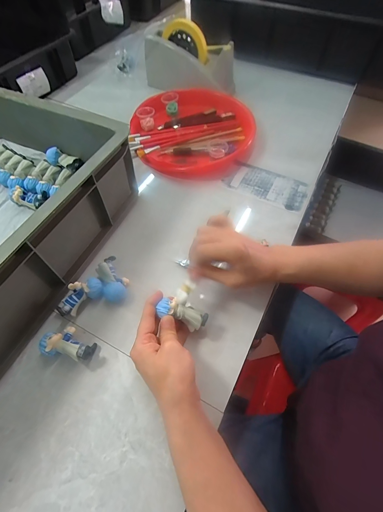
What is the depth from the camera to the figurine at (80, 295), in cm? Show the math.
Opposite edges: (56, 311), (100, 280)
Physical size across the view ≈ 7.1 cm
Size in pixels = √((100 - 56)² + (311 - 280)²) = 54 px
Focal length ≈ 260 px
Distance from the camera = focal length × physical size / size in pixels = 260 × 7.1 / 54 = 34.2 cm
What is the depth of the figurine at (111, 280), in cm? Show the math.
Opposite edges: (108, 257), (119, 303)
Physical size across the view ≈ 6.6 cm
Size in pixels = √((119 - 108)² + (303 - 257)²) = 47 px
Distance from the camera = focal length × physical size / size in pixels = 260 × 6.6 / 47 = 36.5 cm
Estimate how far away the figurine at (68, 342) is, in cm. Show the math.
Opposite edges: (41, 337), (97, 348)
Physical size across the view ≈ 6.9 cm
Size in pixels = √((97 - 41)² + (348 - 337)²) = 57 px
Distance from the camera = focal length × physical size / size in pixels = 260 × 6.9 / 57 = 31.5 cm
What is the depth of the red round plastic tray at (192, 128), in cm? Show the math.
Opposite edges: (129, 133), (255, 133)
Physical size across the view ≈ 25.9 cm
Size in pixels = 255 - 129 = 126 px
Distance from the camera = focal length × physical size / size in pixels = 260 × 25.9 / 126 = 53.4 cm
